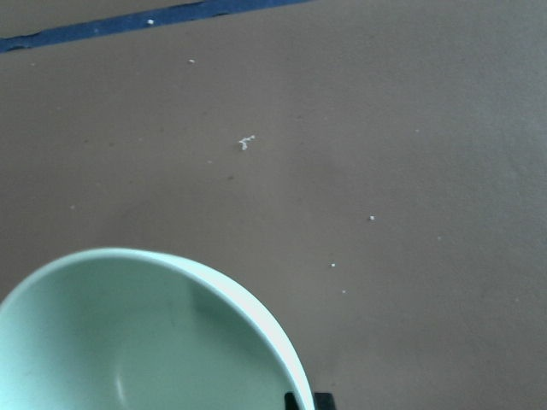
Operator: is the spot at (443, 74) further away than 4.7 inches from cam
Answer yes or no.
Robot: yes
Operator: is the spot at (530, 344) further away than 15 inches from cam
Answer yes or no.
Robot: no
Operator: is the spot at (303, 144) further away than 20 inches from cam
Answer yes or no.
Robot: no
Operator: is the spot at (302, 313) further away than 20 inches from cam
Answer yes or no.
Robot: no
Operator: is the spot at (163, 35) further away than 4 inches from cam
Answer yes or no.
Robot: yes
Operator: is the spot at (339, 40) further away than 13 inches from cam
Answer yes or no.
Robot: no
